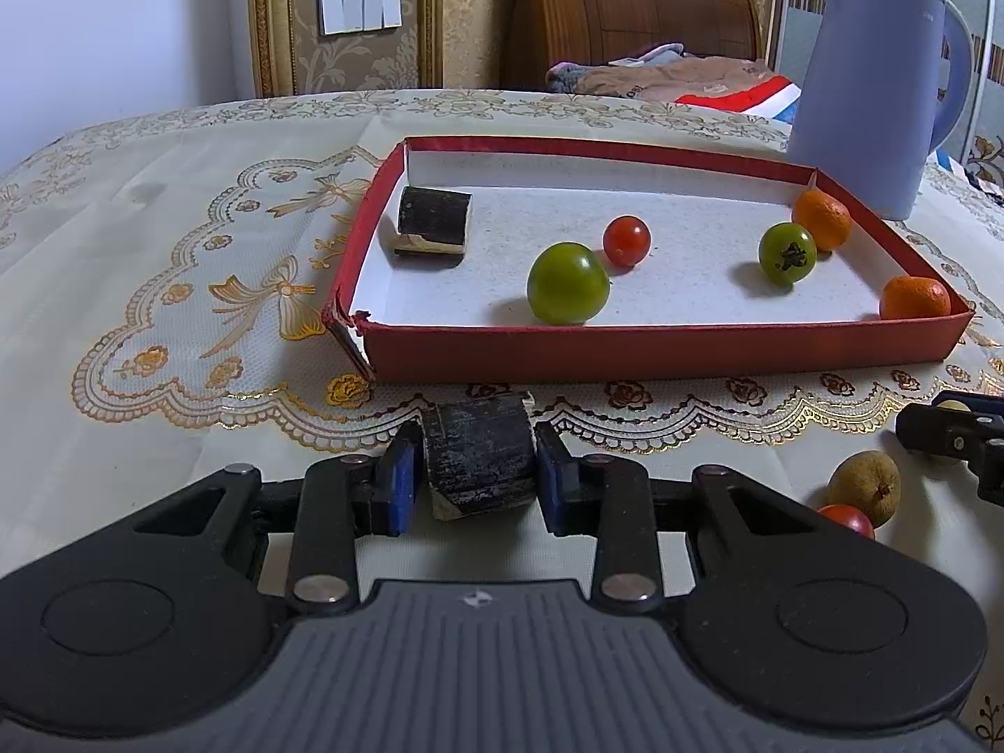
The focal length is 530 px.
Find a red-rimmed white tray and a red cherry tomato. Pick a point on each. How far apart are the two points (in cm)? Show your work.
Red-rimmed white tray: pixel (696, 308), depth ≈ 24.1 cm
Red cherry tomato: pixel (626, 239), depth ≈ 25.8 cm
Gap in the image plane ≈ 4.7 cm
Depth gap = 25.8 − 24.1 = 1.7 cm
Total distance = √(gap in the image plane² + depth gap²) = √(4.7² + 1.7²) = 5.0 cm
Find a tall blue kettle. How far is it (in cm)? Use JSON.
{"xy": [867, 125], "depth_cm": 34.8}
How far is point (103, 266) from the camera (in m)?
0.263
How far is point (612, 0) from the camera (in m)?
1.260
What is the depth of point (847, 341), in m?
0.189
